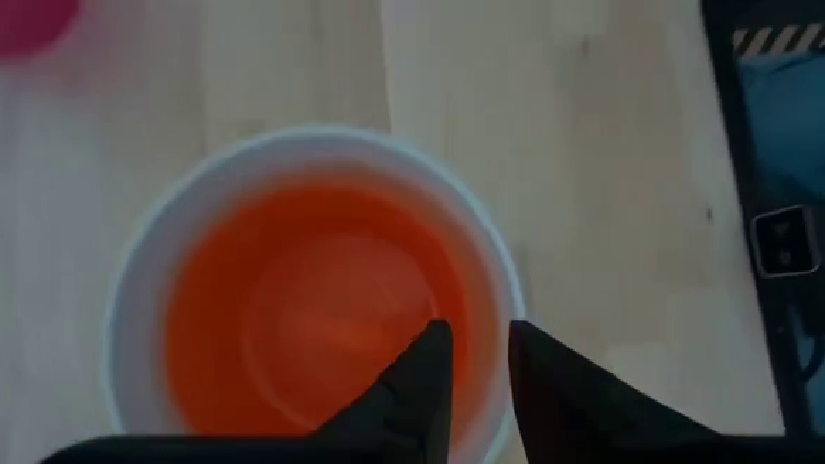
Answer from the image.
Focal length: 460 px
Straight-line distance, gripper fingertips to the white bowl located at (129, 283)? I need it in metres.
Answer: About 0.138 metres.
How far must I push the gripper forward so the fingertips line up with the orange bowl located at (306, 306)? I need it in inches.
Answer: That'd be 3.8 inches.
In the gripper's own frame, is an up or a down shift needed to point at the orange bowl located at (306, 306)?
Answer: The gripper should go down.
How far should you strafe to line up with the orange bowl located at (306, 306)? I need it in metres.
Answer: Around 0.074 metres to the left.
